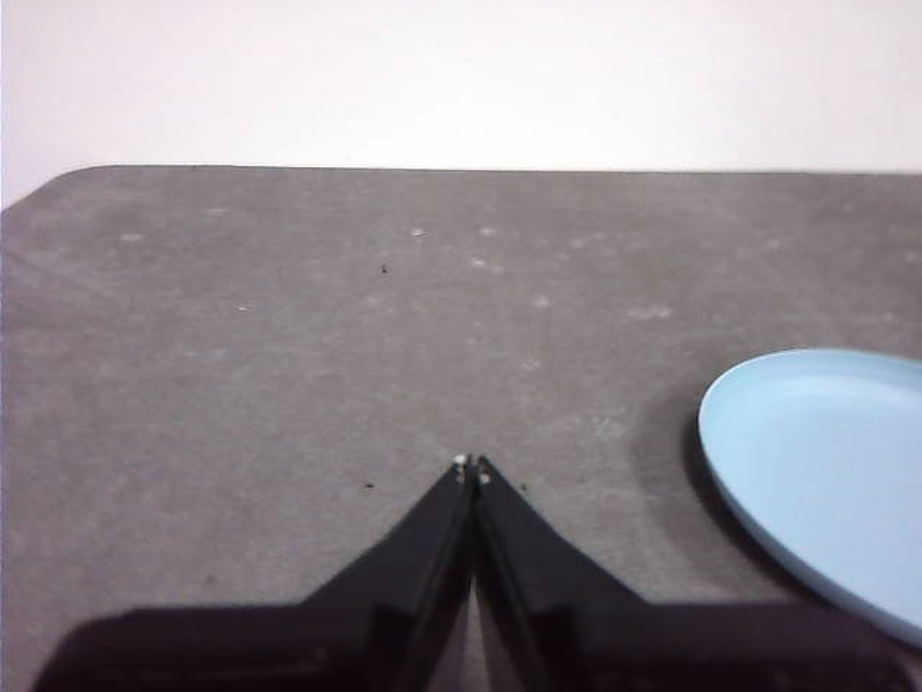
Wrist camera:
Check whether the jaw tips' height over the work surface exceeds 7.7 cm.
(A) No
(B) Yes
(B) Yes
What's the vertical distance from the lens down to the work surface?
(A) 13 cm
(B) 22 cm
(B) 22 cm
